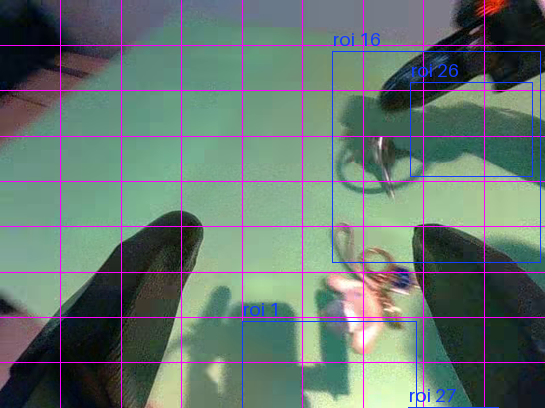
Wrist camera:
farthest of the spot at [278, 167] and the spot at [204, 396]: the spot at [278, 167]
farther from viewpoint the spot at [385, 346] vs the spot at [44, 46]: the spot at [44, 46]
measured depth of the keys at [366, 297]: 9.4 in
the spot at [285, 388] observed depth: 8.9 in
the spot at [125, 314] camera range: 2.4 in
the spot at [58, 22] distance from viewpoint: 31.8 in
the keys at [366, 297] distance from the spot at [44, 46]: 37.6 in
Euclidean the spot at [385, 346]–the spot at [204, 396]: 4.9 in
